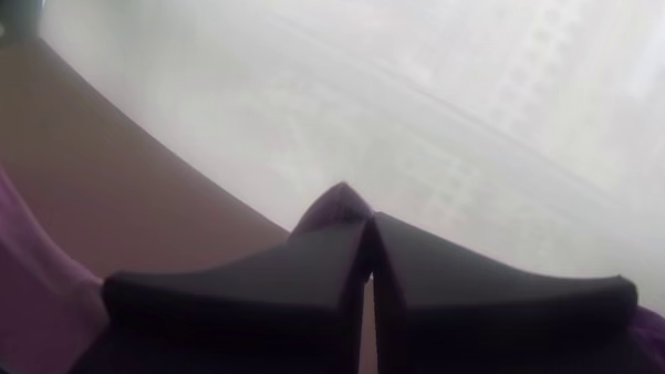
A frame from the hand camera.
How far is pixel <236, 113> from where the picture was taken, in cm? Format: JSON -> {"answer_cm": 67.0}
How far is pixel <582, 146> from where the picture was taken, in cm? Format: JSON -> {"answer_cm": 47.8}
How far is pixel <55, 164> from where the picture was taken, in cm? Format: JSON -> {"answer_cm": 43.9}
